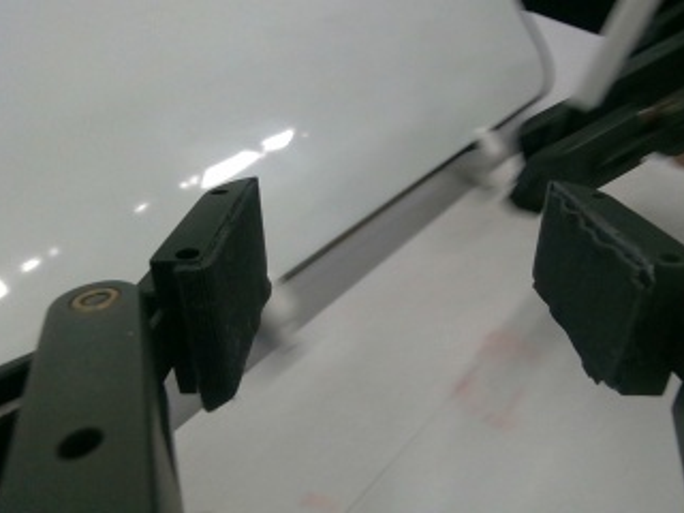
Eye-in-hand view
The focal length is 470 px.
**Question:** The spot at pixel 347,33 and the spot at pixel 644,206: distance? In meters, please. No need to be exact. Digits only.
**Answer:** 0.22

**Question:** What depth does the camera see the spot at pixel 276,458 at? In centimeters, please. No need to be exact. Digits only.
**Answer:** 19

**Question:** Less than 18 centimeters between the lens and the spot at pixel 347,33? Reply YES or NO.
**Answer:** NO

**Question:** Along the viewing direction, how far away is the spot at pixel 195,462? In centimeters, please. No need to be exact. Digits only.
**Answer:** 19

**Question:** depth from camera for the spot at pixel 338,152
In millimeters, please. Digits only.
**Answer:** 235

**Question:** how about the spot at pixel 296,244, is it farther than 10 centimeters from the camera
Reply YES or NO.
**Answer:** YES

